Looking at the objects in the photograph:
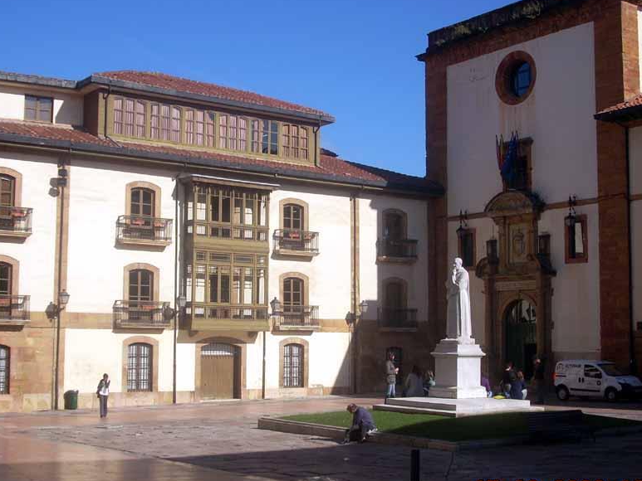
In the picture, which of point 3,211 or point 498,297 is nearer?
point 3,211

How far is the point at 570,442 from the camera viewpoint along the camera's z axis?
22524 millimetres

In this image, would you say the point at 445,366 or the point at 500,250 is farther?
the point at 500,250

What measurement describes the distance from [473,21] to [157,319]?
20832mm

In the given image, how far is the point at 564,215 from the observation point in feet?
132

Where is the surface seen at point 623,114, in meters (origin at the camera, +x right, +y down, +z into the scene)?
(11.84, -4.93, 37.41)

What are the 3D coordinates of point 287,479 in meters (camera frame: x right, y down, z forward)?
(-0.59, 4.25, 16.78)

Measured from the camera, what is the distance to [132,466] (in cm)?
1823

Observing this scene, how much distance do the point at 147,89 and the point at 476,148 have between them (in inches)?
618

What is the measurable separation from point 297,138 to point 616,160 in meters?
13.9

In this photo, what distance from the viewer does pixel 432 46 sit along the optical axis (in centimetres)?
4737

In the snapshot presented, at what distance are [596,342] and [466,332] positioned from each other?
1359 cm

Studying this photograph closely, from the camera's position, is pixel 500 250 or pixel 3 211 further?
pixel 500 250

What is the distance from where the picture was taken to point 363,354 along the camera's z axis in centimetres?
4276

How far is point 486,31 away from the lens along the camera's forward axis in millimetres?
44237

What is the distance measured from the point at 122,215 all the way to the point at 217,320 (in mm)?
5635

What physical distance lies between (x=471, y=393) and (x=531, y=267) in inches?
614

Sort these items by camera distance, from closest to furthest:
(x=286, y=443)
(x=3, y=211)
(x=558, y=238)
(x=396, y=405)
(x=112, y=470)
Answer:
(x=112, y=470)
(x=286, y=443)
(x=396, y=405)
(x=3, y=211)
(x=558, y=238)

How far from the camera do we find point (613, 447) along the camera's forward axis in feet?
70.3

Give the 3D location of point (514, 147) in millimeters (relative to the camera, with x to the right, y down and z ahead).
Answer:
(8583, -4147, 42233)

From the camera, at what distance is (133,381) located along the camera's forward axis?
120ft

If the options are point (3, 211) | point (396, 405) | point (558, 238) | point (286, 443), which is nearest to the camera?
point (286, 443)

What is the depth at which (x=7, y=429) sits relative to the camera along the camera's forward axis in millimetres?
26999
